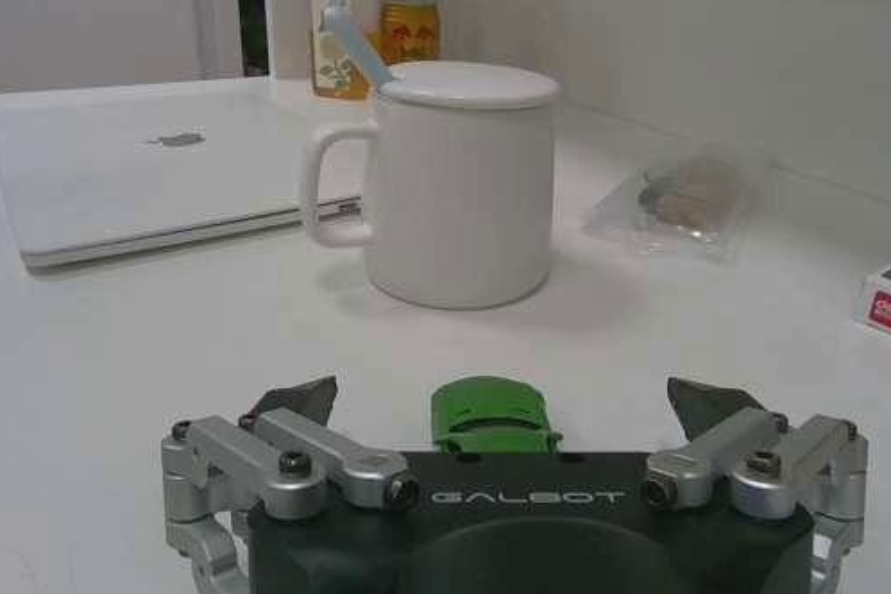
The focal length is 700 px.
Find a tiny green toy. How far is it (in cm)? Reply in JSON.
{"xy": [480, 414], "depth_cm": 21.6}
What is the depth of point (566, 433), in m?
0.239
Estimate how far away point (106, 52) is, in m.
2.086
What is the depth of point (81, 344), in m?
0.277
